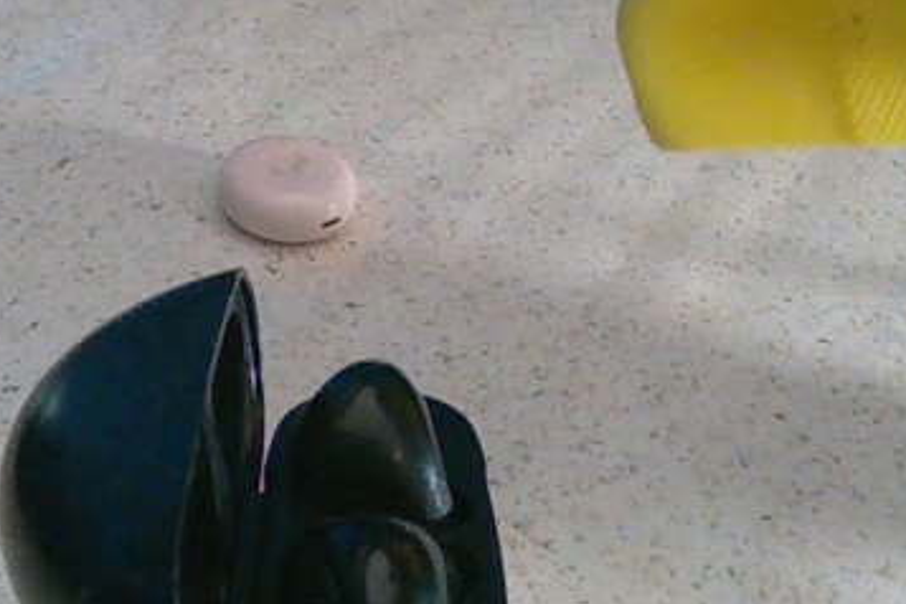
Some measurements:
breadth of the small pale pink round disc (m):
0.048
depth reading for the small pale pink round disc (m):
0.343
